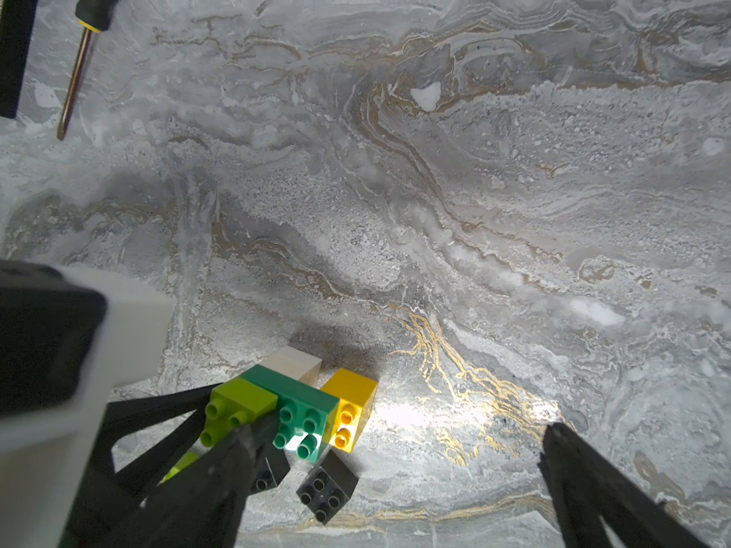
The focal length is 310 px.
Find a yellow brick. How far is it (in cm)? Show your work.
Position in the image: (347, 385)
Endpoints: (329, 443), (356, 374)
Size in the image = sqrt((356 - 329)^2 + (443 - 374)^2) = 74 px
Physical size: about 4.8 cm
Depth = focal length * physical size / size in the image = 310 * 4.8 / 74 = 20.1 cm
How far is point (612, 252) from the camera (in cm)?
20.1
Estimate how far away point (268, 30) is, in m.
0.239
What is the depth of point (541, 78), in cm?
20.3
